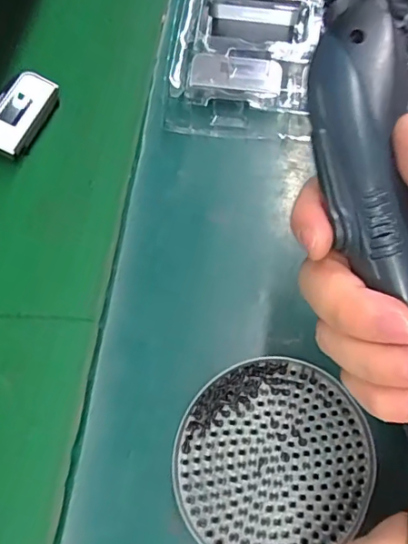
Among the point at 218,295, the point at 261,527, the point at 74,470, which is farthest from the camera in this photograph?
the point at 218,295

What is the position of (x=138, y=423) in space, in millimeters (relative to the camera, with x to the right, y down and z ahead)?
(-38, 93, 334)

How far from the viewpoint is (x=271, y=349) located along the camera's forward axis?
0.342 metres

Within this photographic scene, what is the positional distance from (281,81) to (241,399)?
248 millimetres

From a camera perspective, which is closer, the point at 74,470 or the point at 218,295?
the point at 74,470

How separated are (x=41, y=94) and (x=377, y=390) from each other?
1.201ft

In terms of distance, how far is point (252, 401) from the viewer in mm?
320

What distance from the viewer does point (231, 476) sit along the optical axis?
30.5 cm

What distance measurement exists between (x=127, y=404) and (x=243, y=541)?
0.346 feet

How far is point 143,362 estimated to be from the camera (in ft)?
1.142

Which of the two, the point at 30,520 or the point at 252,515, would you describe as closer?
the point at 252,515

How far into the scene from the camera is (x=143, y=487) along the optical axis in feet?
1.045

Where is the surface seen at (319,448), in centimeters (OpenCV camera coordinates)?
(7.1, 10.4, 30.6)

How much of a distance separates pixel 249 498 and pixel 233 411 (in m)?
0.048

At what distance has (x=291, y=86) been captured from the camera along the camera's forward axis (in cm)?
39.8

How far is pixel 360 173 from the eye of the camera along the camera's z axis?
19.1 cm

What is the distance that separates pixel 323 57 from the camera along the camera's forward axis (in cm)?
18.9

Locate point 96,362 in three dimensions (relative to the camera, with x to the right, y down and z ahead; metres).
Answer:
(-0.066, 0.057, 0.348)

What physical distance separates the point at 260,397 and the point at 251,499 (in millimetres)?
56

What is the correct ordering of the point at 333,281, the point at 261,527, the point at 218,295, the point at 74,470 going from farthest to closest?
the point at 218,295
the point at 74,470
the point at 261,527
the point at 333,281

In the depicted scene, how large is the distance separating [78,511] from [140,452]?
0.043 m

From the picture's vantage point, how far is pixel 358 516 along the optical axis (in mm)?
290

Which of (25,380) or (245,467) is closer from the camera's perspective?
(245,467)
